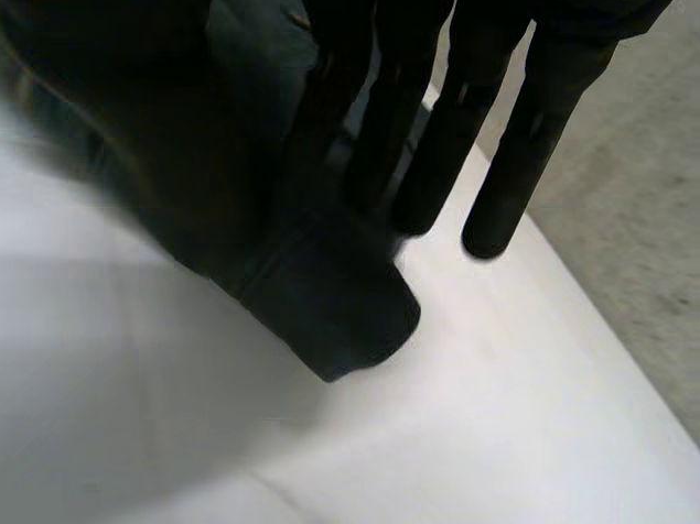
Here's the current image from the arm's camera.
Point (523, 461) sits 0.215 meters from the camera.
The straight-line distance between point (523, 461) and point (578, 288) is 0.376 meters.
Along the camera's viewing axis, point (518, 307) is 0.343 meters out.
